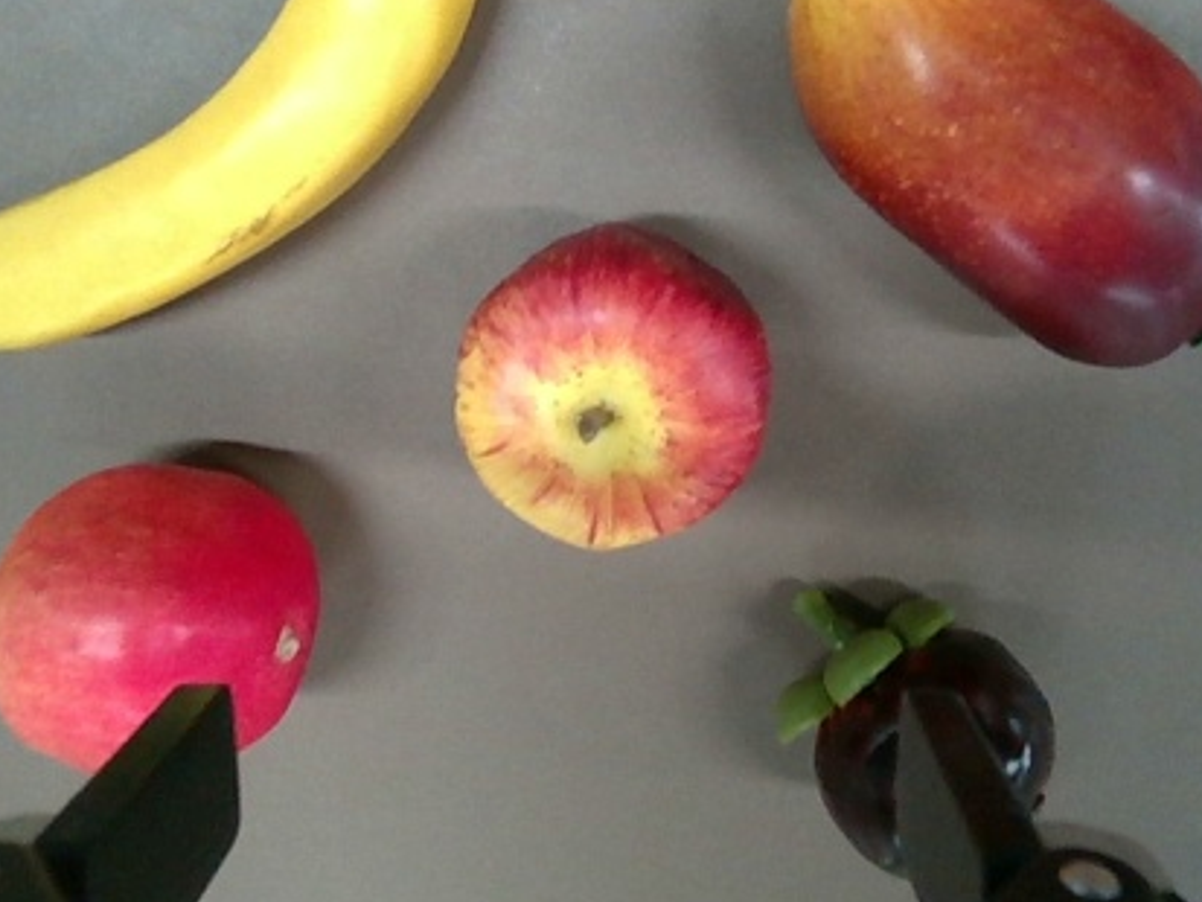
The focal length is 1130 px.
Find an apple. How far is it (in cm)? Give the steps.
Location: (612, 385)
Edges: (506, 280), (724, 498)
Size in pixels = √((724 - 506)² + (498 - 280)²) = 308 px
Physical size ≈ 6.6 cm
Distance from the camera = focal length × physical size / size in pixels = 1130 × 6.6 / 308 = 24.2 cm
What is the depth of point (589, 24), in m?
0.278
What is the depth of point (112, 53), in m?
0.289
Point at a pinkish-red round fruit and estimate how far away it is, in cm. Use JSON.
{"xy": [158, 574], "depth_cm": 25.6}
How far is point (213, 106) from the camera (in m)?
0.256
